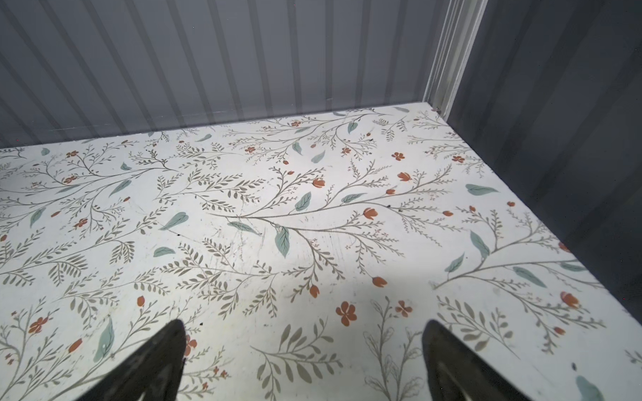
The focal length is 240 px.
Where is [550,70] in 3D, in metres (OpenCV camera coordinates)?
(0.252, -0.134, 0.279)

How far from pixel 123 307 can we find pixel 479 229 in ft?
1.118

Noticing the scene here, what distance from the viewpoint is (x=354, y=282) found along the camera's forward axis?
8.43 inches

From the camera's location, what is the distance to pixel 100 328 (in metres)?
0.188

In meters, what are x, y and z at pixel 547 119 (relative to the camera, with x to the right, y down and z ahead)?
(0.256, -0.087, 0.289)

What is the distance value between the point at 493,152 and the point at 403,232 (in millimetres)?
230

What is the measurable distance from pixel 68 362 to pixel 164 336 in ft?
0.604

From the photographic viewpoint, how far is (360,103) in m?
0.463

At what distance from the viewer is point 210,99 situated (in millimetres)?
420

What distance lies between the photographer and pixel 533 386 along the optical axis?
0.166m

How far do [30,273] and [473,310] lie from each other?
0.414m

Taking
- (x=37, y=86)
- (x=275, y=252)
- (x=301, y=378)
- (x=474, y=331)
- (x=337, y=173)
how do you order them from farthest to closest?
(x=37, y=86)
(x=337, y=173)
(x=275, y=252)
(x=474, y=331)
(x=301, y=378)

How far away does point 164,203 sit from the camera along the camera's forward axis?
28.3 centimetres

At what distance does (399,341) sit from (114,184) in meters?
0.384

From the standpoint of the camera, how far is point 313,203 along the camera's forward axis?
0.278 m

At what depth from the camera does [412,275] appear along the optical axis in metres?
0.218

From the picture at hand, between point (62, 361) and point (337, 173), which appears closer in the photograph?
point (62, 361)

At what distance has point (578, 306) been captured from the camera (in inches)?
7.84

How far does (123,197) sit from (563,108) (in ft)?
1.712

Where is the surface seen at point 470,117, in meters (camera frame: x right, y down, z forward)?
(0.243, -0.128, 0.408)

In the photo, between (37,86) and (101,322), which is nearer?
(101,322)

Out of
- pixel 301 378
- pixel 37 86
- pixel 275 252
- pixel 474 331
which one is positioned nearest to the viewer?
pixel 301 378

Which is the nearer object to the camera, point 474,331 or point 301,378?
point 301,378
